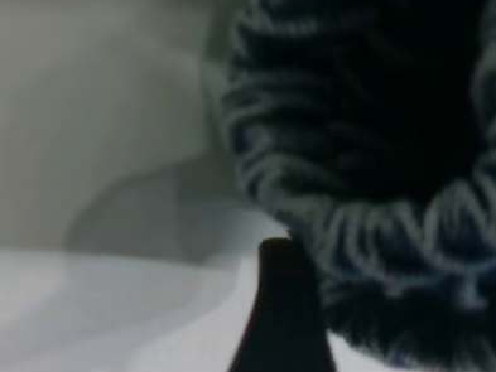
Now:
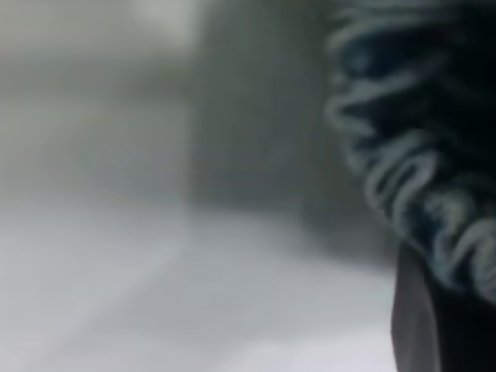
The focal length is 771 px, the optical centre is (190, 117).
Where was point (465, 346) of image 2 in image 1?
on the gripper
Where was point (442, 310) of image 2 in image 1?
on the gripper
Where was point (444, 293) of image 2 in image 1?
on the gripper
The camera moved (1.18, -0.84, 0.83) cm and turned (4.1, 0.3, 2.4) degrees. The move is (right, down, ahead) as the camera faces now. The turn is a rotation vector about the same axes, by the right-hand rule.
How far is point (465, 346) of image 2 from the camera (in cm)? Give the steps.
In image 1: it moves with the camera, so can't triangulate
Depth by eye: about 9.4 cm
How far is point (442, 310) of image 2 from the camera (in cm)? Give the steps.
In image 1: it moves with the camera, so can't triangulate
Depth by eye: about 10.3 cm
